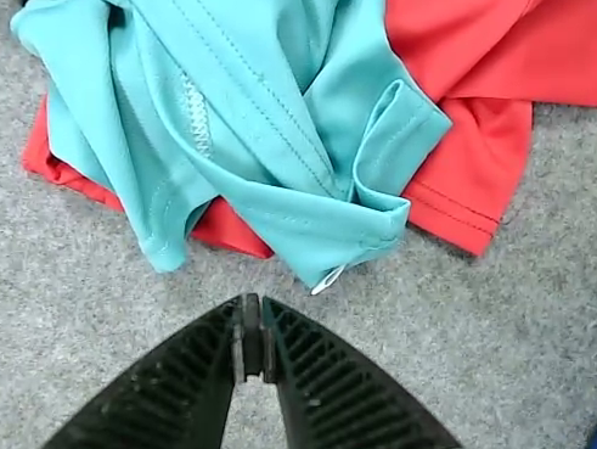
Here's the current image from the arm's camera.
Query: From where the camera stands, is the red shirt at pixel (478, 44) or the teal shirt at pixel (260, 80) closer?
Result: the teal shirt
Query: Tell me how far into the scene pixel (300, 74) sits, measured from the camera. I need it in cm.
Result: 19 centimetres
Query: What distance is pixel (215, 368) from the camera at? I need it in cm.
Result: 11 centimetres
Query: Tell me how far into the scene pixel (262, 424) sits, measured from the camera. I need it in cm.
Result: 26 centimetres
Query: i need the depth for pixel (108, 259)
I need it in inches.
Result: 10 inches
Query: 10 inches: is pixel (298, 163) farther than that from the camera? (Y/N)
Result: N
